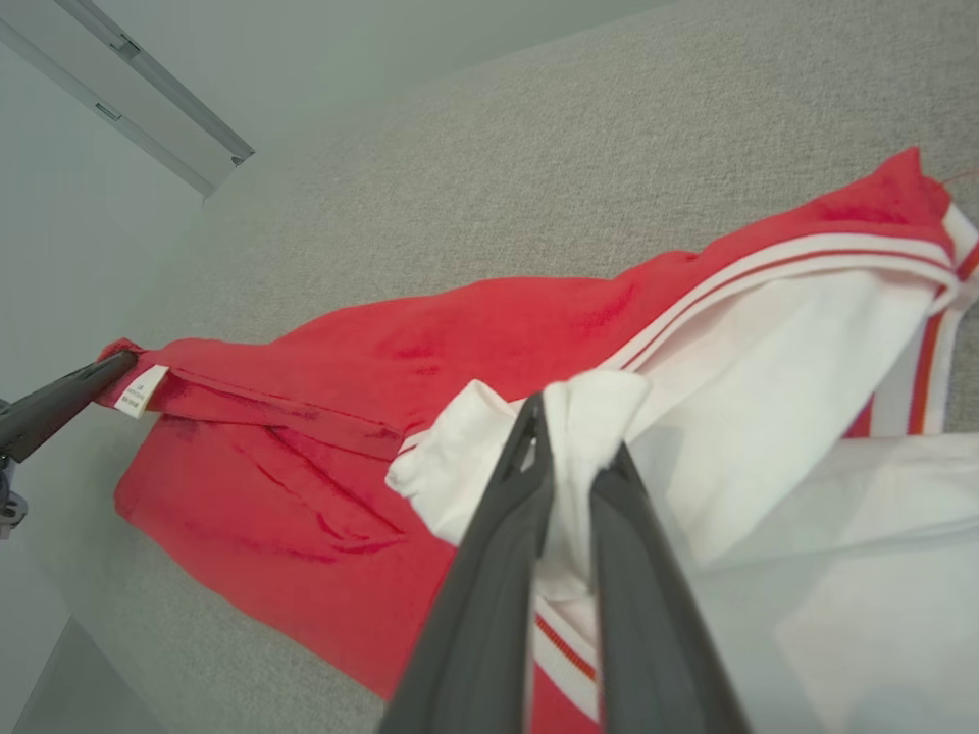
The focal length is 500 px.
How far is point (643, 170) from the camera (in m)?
0.216
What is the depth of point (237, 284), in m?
0.405
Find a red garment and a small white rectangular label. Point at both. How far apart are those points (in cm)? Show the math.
Red garment: at (254, 490), depth ≈ 23.1 cm
Small white rectangular label: at (132, 404), depth ≈ 27.3 cm
Difference in the image plane ≈ 10.2 cm
Depth difference = 27.3 − 23.1 = 4.2 cm
Total distance = √(difference in the image plane² + depth difference²) = √(10.2² + 4.2²) = 11.0 cm
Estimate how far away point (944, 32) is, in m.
0.177
